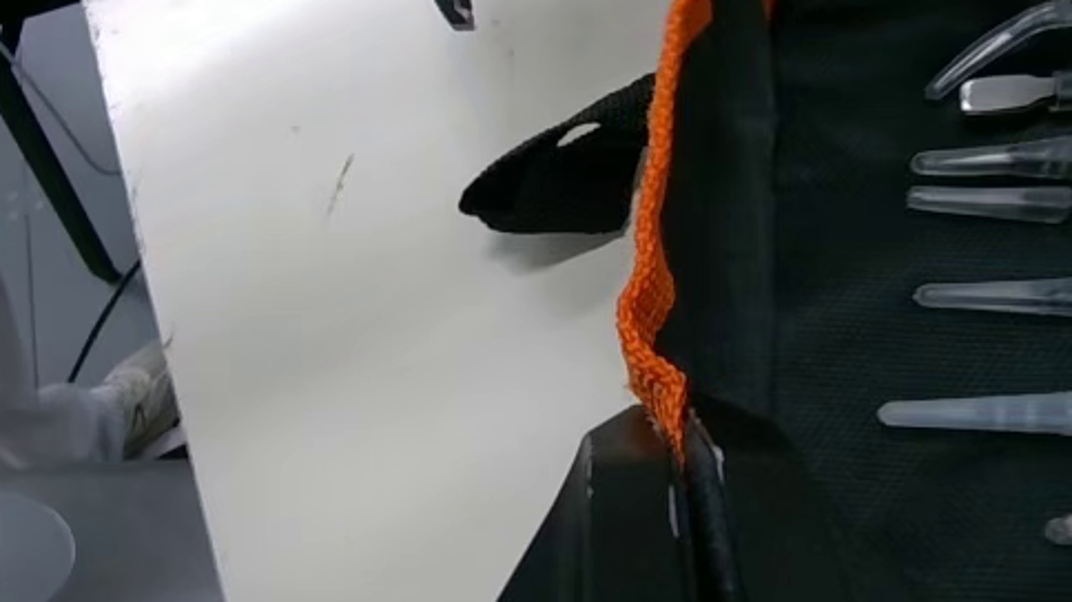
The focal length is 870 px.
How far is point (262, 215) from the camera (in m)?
0.18
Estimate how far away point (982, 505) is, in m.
0.12
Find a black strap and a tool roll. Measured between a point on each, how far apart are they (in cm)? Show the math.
Black strap: pixel (548, 187), depth ≈ 16.0 cm
Tool roll: pixel (769, 306), depth ≈ 14.1 cm
Gap in the image plane ≈ 4.4 cm
Depth gap = 16.0 - 14.1 = 1.9 cm
Total distance = √(gap in the image plane² + depth gap²) = √(4.4² + 1.9²) = 4.8 cm
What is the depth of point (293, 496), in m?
0.15
